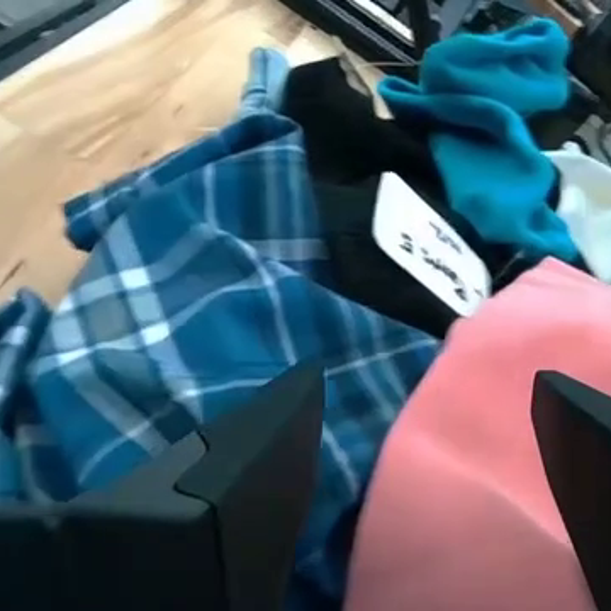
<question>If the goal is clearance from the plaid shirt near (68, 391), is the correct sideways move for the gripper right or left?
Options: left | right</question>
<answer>right</answer>
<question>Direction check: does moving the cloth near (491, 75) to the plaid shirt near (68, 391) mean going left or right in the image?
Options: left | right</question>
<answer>left</answer>
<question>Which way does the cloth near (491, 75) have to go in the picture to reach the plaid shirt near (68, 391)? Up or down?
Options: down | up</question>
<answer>down</answer>
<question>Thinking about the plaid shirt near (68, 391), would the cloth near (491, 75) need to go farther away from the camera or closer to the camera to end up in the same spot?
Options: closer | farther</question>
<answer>closer</answer>
